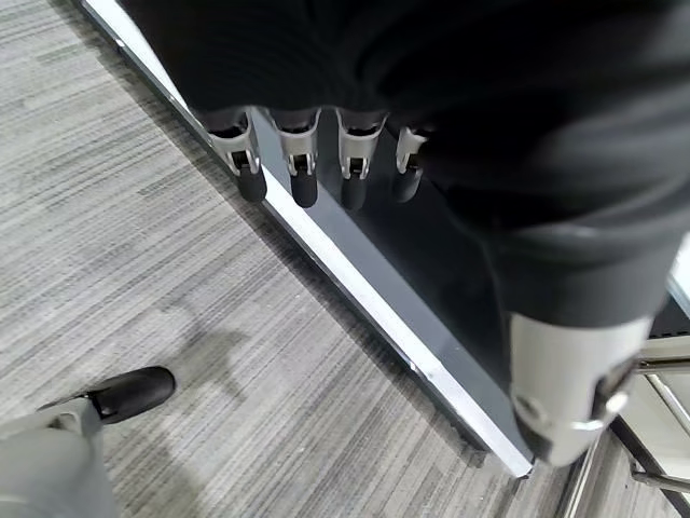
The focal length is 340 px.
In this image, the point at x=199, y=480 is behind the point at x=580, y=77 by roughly 19.2 inches.
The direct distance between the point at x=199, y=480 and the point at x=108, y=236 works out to 16.8 inches.
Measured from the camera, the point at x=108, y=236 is 22.5 inches away.
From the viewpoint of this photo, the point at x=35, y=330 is 19.5 inches away.
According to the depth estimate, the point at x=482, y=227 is 2.4 inches from the camera.
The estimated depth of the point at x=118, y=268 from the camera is 22.2 inches.
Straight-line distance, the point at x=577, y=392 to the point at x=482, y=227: 1.5 inches.
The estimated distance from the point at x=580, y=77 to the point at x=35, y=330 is 26.7 inches.
